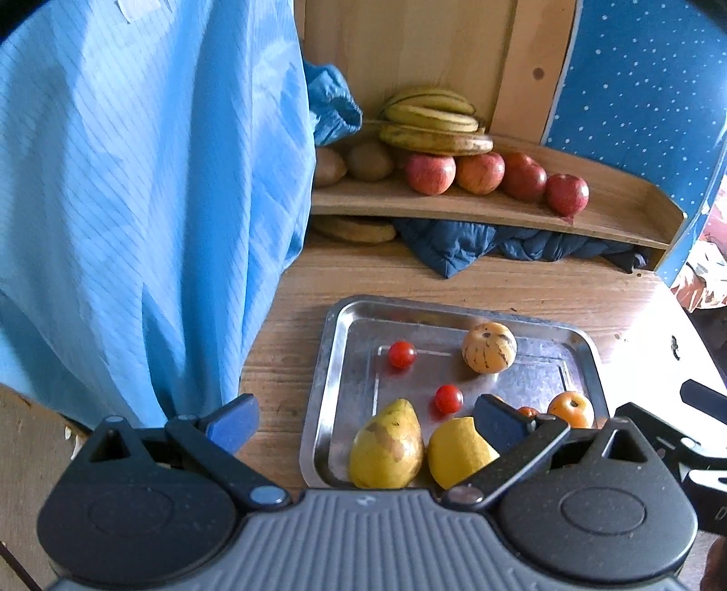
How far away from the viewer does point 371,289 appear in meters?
0.371

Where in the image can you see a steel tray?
[334, 364]

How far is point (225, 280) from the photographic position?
233mm

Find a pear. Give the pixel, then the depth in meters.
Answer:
[387,447], 0.207 meters

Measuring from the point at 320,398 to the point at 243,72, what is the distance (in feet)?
0.829

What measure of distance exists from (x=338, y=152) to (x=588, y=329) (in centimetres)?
38.2

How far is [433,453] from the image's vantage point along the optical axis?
222 millimetres

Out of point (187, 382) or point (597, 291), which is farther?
point (597, 291)

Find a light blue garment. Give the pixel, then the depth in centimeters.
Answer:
[136,205], 14.4 centimeters

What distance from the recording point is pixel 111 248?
14.1cm

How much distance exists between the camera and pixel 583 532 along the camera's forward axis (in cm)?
4.2

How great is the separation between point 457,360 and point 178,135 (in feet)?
1.001

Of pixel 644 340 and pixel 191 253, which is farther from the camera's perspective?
pixel 644 340

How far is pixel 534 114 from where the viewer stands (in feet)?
1.237

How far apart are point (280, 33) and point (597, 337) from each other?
0.506m

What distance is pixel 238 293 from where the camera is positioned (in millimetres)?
236

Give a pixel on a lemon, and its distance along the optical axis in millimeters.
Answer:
(457,453), 211 millimeters

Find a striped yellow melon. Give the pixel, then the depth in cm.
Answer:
(489,348), 28.2 cm

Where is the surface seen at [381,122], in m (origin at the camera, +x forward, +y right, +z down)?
(0.370, 0.020, -0.240)

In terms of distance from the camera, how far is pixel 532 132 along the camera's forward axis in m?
0.399

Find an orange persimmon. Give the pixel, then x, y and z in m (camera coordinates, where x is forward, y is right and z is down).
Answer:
(570, 408), at (0.246, 0.178, 0.080)

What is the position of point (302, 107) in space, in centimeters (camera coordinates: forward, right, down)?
(29.4, -6.5, -21.4)

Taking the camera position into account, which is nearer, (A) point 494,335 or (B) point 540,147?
(A) point 494,335
